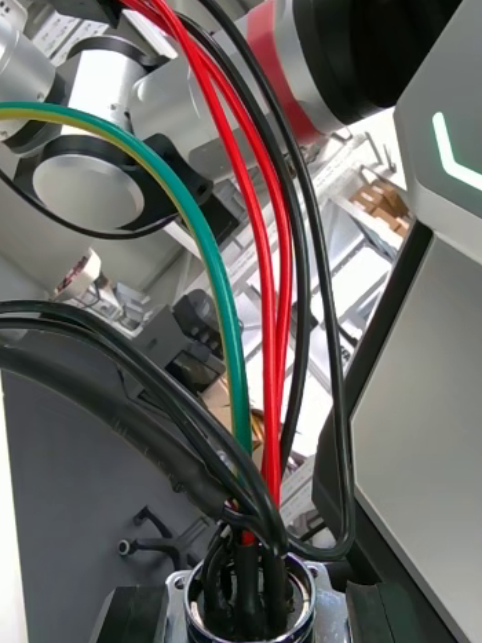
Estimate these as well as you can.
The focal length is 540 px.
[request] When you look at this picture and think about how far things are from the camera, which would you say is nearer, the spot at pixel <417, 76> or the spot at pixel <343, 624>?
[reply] The spot at pixel <343, 624>
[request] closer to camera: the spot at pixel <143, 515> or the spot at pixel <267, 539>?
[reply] The spot at pixel <267, 539>
